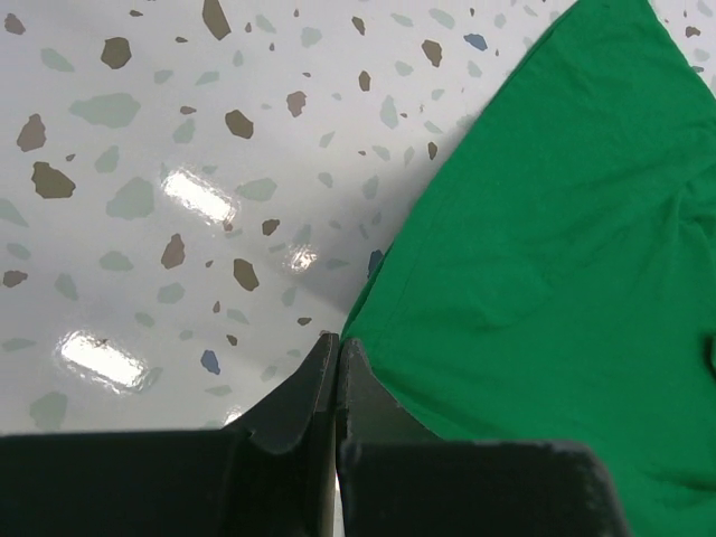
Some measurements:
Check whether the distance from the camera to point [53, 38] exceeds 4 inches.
yes

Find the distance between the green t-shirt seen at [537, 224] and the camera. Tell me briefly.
Close to 13.0 inches.

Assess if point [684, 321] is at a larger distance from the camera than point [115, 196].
yes

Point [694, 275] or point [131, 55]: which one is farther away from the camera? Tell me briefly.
That's point [694, 275].

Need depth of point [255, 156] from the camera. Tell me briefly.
That's 10.6 inches.

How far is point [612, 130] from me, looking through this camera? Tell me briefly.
About 14.0 inches.

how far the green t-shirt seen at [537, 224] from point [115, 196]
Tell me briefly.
roughly 11.2 inches

